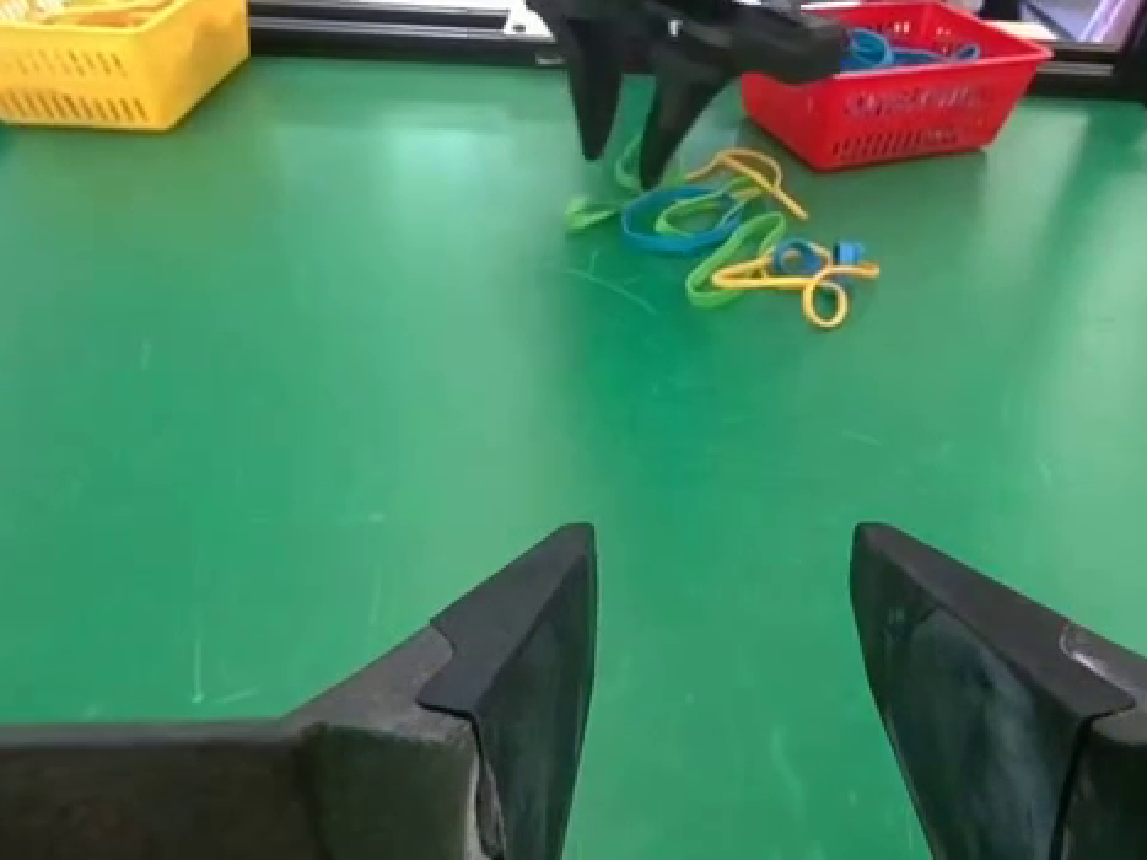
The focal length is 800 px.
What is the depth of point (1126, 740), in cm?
5.4
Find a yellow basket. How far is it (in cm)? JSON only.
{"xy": [57, 74], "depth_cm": 40.2}
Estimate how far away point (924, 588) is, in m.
0.083
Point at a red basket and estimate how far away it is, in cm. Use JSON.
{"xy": [885, 114], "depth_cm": 42.0}
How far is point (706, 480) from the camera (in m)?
0.262
